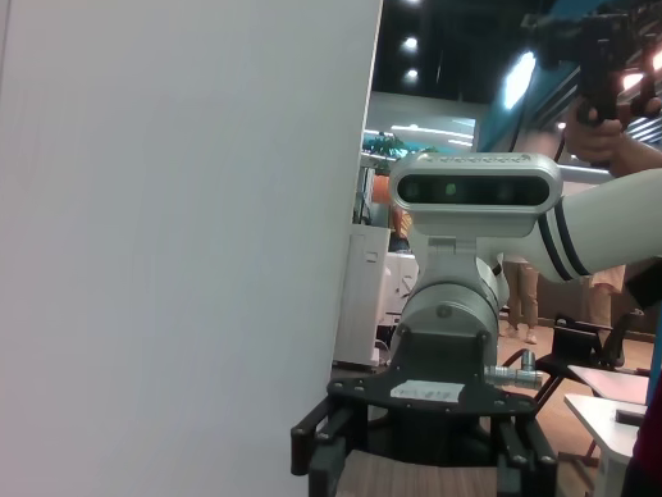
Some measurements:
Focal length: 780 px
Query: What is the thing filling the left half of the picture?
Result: It is a large, plain white panel, like a partition or board.
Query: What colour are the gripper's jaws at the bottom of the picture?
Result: The gripper's jaws are black.
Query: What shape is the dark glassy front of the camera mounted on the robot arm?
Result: A long rounded oblong
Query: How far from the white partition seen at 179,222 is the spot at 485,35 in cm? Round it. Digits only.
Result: 447
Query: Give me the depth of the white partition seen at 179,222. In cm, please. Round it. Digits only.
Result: 80
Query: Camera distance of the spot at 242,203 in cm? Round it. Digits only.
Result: 79
